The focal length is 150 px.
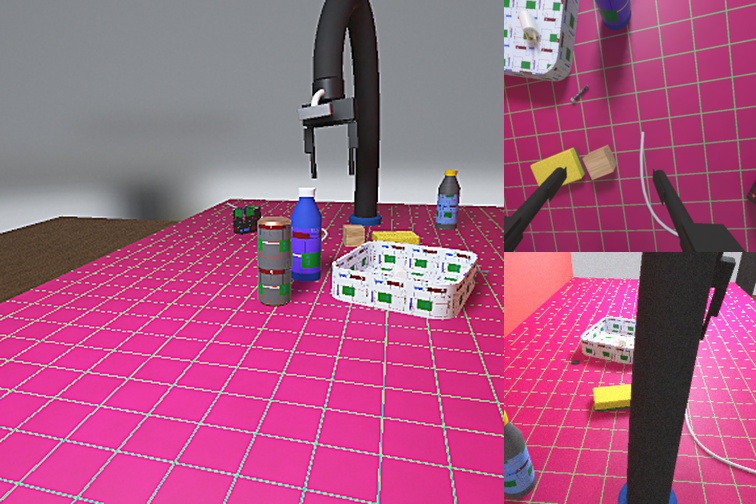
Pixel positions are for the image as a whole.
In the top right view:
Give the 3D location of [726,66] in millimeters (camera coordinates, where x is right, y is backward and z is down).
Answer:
(163, -269, -102)

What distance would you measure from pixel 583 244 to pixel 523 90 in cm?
35.6

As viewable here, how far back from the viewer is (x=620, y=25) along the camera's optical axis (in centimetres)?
25.9

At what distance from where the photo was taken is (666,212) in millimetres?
296

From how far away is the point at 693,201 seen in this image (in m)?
0.291

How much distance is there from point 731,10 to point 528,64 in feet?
1.256

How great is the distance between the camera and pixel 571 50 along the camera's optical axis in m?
0.269

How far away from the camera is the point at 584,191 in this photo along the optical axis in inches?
11.84

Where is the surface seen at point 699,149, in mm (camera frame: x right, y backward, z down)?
(126, -283, 44)

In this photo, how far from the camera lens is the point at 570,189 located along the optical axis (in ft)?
0.991

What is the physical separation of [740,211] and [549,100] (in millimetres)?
423

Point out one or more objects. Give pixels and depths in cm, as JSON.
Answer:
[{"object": "bolt", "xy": [579, 94], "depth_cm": 27.7}, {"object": "bin", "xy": [506, 40], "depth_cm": 27.9}, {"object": "block", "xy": [600, 162], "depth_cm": 25.1}, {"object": "sponge", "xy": [560, 161], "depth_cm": 27.0}, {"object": "plug", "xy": [528, 25], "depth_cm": 24.7}]

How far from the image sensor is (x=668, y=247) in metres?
0.302

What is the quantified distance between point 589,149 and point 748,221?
0.323 meters

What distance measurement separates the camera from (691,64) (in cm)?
27.1
